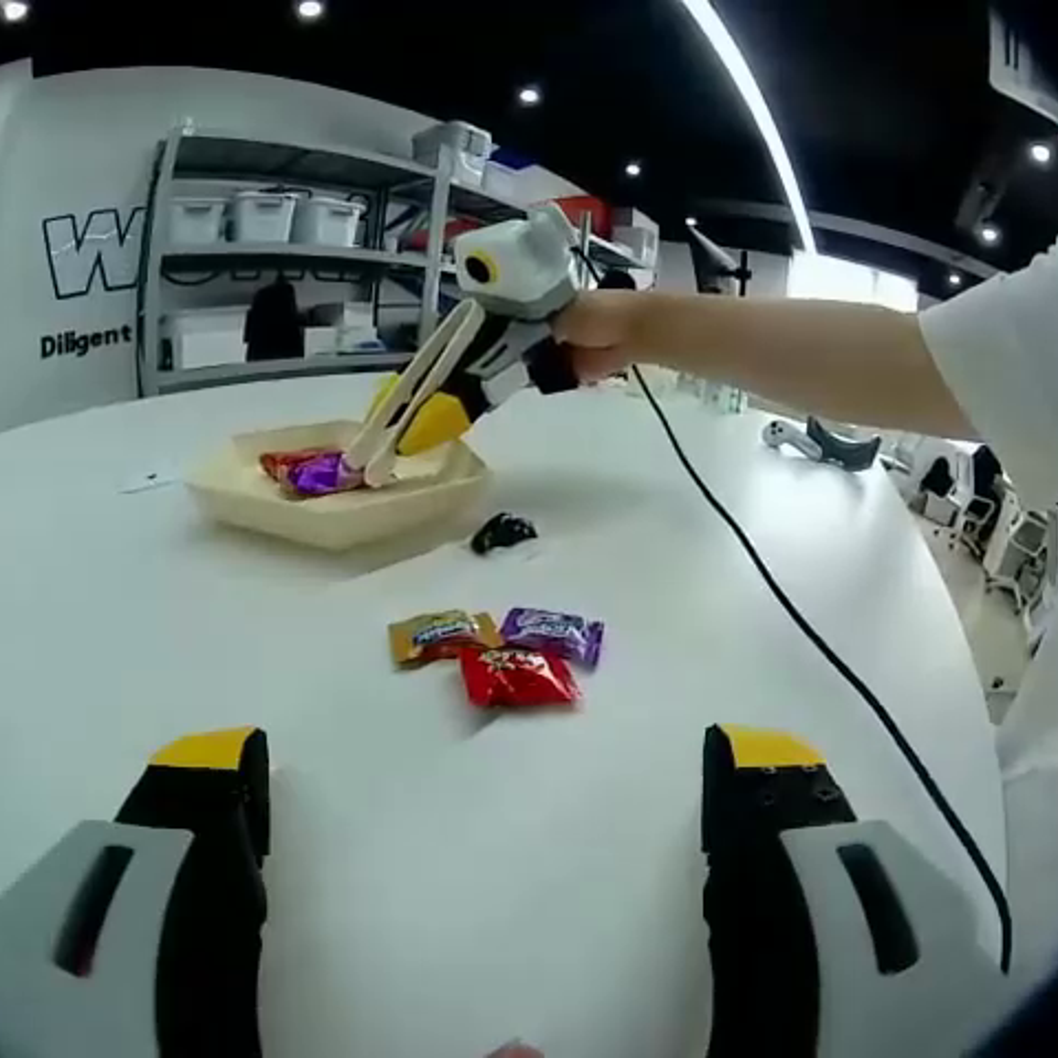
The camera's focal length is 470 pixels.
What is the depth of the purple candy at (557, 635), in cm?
20.5
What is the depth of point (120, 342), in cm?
183.4
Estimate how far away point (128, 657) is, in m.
0.15
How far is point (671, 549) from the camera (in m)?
0.30
